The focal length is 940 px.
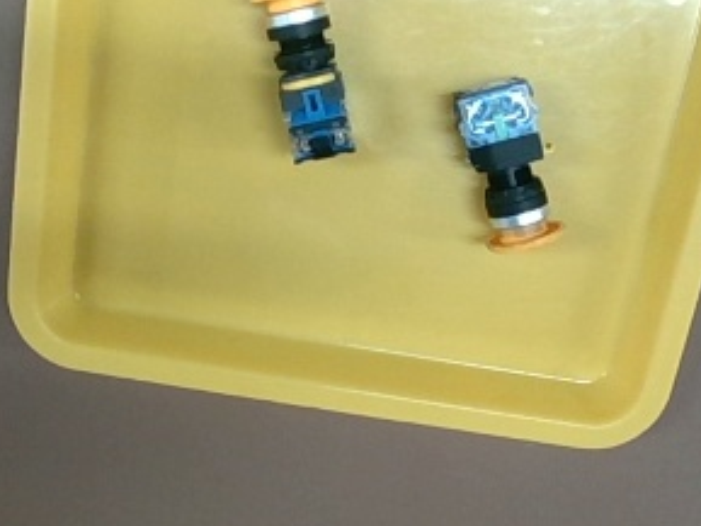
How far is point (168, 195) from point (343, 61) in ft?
0.36

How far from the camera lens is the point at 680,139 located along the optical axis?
1.496 feet

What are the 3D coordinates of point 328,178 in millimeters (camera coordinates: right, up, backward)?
(-11, 42, -468)

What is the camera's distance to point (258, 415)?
50.4 centimetres

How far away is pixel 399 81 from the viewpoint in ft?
1.49

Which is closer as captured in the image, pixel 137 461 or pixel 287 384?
pixel 287 384

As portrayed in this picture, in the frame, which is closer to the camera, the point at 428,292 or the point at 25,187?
the point at 25,187

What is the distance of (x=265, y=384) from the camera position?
0.47m

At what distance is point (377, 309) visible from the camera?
0.49m

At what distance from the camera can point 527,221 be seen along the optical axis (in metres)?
0.44

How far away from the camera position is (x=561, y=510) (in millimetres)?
518

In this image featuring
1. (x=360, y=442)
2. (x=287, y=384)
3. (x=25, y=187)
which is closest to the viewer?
(x=25, y=187)

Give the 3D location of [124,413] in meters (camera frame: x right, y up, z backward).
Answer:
(-0.122, -0.081, -0.505)

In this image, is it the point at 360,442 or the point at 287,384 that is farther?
the point at 360,442

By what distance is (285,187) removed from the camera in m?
0.47

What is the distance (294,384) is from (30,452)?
6.30 inches

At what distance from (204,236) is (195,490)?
145 mm

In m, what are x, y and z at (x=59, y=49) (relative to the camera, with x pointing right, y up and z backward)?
(-0.133, 0.098, -0.427)

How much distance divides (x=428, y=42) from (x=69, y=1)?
168 millimetres

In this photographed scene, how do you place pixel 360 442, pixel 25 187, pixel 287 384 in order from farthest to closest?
pixel 360 442 > pixel 287 384 > pixel 25 187

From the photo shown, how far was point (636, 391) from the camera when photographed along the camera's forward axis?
0.47 m

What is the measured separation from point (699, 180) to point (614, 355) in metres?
0.10

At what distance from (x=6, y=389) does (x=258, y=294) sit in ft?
0.48
